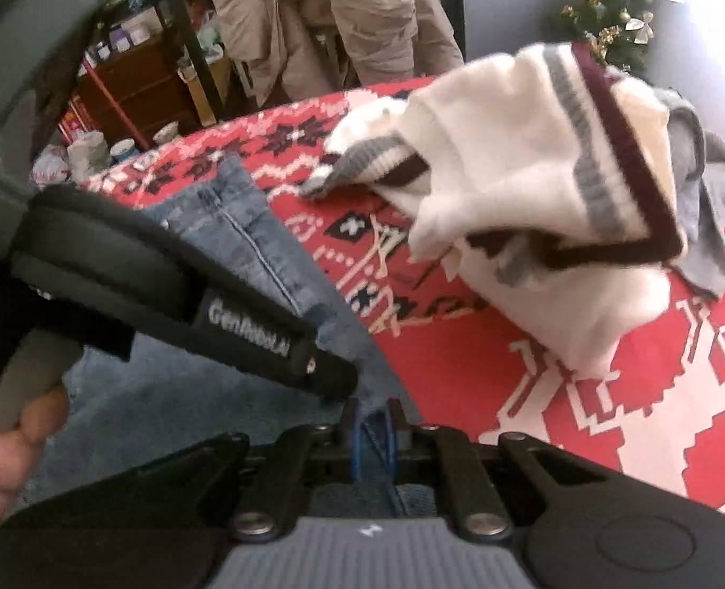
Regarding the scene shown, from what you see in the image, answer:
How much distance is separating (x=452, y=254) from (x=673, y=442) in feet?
0.54

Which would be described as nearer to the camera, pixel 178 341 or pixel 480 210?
pixel 178 341

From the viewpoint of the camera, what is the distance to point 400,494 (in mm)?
148

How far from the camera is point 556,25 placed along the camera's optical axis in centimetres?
103.1

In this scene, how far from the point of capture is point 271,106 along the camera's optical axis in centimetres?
106.8

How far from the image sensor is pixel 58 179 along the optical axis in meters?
1.47

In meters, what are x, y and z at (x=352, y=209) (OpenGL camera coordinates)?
(-0.007, 0.059, -0.268)

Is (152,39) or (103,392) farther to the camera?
(152,39)

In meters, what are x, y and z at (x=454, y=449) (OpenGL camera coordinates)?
(0.020, -0.034, -0.080)

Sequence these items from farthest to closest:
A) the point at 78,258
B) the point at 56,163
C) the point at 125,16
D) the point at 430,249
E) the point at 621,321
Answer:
the point at 56,163
the point at 125,16
the point at 430,249
the point at 621,321
the point at 78,258

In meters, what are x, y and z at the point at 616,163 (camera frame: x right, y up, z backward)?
(0.077, 0.041, -0.097)

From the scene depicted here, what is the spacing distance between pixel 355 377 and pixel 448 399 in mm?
48

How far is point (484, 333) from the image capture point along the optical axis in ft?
0.64

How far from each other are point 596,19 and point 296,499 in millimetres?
1422

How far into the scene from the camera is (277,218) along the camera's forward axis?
0.875 ft

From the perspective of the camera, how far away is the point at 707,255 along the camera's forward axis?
0.18m

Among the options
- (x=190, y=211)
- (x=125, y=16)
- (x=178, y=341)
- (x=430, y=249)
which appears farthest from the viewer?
(x=125, y=16)

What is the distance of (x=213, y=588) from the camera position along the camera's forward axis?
0.04m

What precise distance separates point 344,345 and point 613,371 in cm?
13.9

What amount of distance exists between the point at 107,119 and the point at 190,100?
408 millimetres

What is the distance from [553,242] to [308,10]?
37.66 inches

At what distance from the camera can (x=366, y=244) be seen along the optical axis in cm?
24.5

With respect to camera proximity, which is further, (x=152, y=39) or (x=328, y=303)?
(x=152, y=39)
